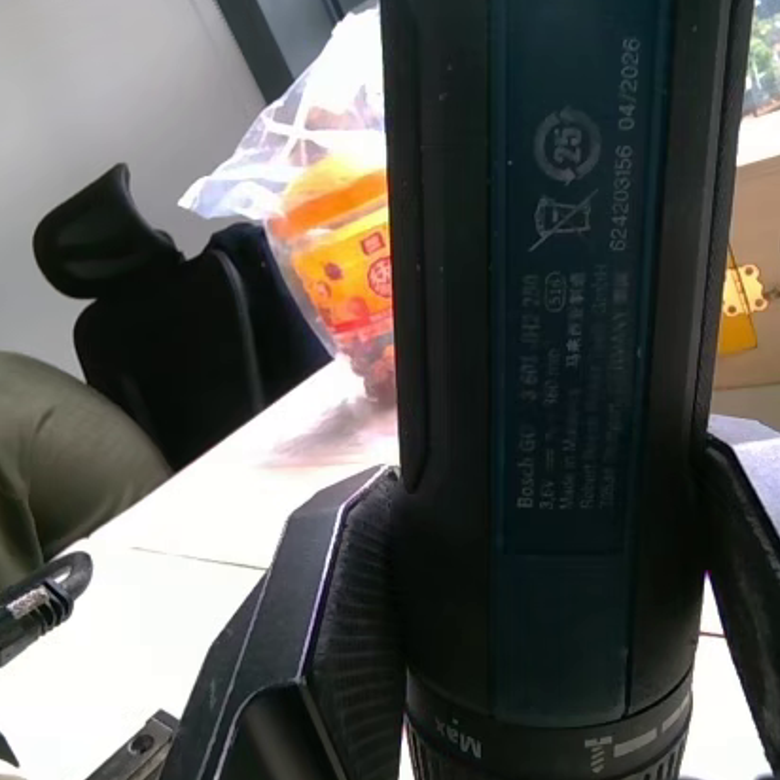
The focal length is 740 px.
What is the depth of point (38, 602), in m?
0.168
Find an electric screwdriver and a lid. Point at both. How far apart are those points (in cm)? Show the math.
Electric screwdriver: at (567, 110), depth ≈ 6.2 cm
Lid: at (339, 186), depth ≈ 51.5 cm
Offset across the image ≈ 18.2 cm
Depth offset = 51.5 - 6.2 = 45.3 cm
Straight-line distance = √(offset across the image² + depth offset²) = √(18.2² + 45.3²) = 48.8 cm
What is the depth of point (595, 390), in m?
0.070
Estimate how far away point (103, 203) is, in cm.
88.7
